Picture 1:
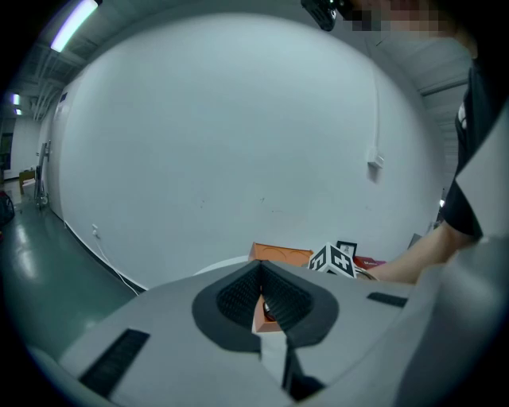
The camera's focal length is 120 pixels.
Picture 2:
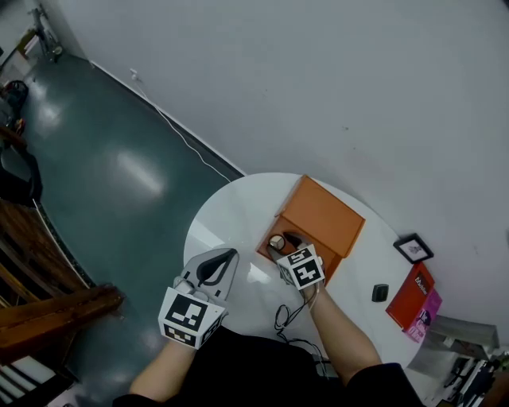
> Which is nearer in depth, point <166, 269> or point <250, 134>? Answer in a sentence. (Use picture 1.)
Checking point <166, 269> against point <250, 134>, the one with less depth is point <250, 134>.
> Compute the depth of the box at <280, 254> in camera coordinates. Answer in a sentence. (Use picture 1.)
The camera sees the box at <280, 254> at a depth of 39.5 cm.
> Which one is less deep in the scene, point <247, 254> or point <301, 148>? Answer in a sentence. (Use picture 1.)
Of the two, point <247, 254> and point <301, 148>, the one nearest the camera is point <301, 148>.
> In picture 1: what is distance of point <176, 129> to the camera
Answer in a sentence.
The depth of point <176, 129> is 41.9 cm.
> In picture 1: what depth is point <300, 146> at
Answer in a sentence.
The distance from the camera to point <300, 146> is 45.2 cm.
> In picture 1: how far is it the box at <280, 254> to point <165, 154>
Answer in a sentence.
As the crow flies, the box at <280, 254> to point <165, 154> is 62.6 cm.
